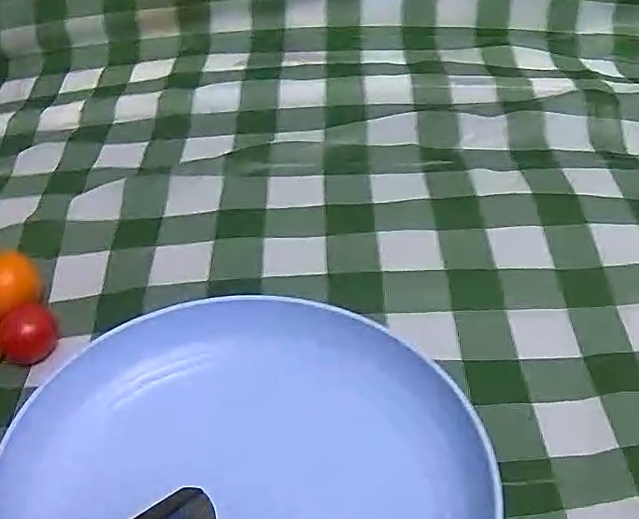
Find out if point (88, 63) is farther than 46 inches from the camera No.
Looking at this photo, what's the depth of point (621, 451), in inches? 10.9 inches.
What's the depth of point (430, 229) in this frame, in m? 0.388 metres.
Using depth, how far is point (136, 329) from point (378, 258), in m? 0.134 metres.
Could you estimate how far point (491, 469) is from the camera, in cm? 24.2 centimetres.
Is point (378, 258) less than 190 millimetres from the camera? No.
